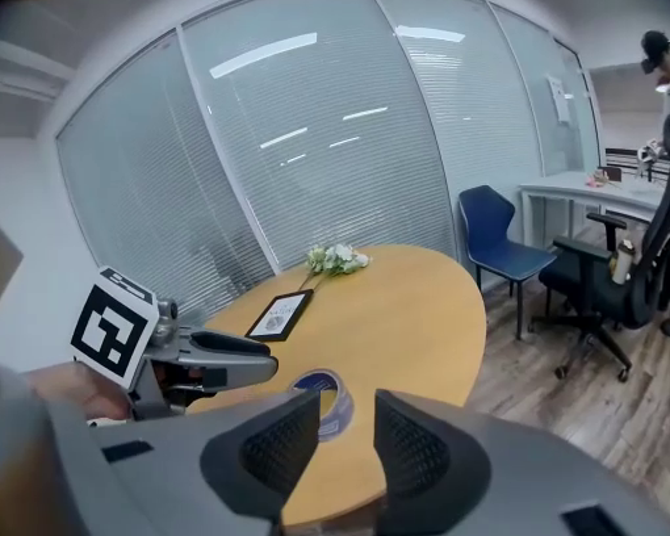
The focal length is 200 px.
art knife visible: No
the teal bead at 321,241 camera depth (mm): Teal bead not visible
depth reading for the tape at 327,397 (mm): 260
